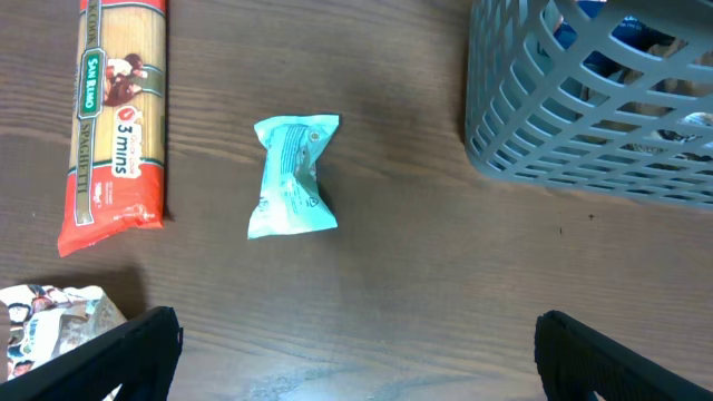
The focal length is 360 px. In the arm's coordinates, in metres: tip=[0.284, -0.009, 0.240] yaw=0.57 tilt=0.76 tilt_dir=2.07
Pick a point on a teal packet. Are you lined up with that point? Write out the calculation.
Teal packet: pixel (291, 212)
Spot straight below the gripper: (340, 317)
Gap right in the image ≈ -0.045 m
Gap up in the image ≈ 0.089 m
Image right, in the arm's axes = (cos(yaw), sin(yaw)) = (cos(0.57), sin(0.57)) = (0.842, 0.540)
Image up, in the arm's axes = (-sin(yaw), cos(yaw)) = (-0.540, 0.842)
Move = gap right × image right + gap up × image up = -0.045 × (0.842, 0.540) + 0.089 × (-0.540, 0.842) = (-0.086, 0.051) m
Goal = tip + move = (0.284, -0.009) + (-0.086, 0.051) = (0.198, 0.042) m
Distance to move = √((-0.086)² + 0.051²) = 0.100 m
Lined up (within 0.02 m)? 0.100 ≥ 0.02, so no
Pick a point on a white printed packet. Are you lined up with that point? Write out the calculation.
White printed packet: pixel (65, 316)
Spot straight below the gripper: (340, 317)
Gap right in the image ≈ -0.223 m
Gap up in the image ≈ -0.002 m
Image right, in the arm's axes = (cos(yaw), sin(yaw)) = (cos(0.57), sin(0.57)) = (0.842, 0.540)
Image up, in the arm's axes = (-sin(yaw), cos(yaw)) = (-0.540, 0.842)
Move = gap right × image right + gap up × image up = -0.223 × (0.842, 0.540) + (-0.002) × (-0.540, 0.842) = (-0.187, -0.122) m
Goal = tip + move = (0.284, -0.009) + (-0.187, -0.122) = (0.097, -0.131) m
Distance to move = √((-0.187)² + (-0.122)²) = 0.223 m
Lined up (within 0.02 m)? 0.223 ≥ 0.02, so no
